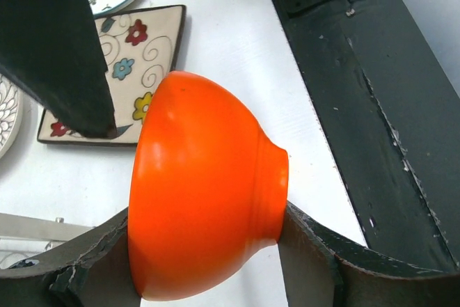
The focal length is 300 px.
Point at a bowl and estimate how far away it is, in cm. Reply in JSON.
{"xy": [203, 181], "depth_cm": 10.6}
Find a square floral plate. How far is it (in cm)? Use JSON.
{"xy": [140, 63], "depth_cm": 43.0}
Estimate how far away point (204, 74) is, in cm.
39.8
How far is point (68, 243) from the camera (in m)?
0.087
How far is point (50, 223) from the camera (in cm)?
31.6
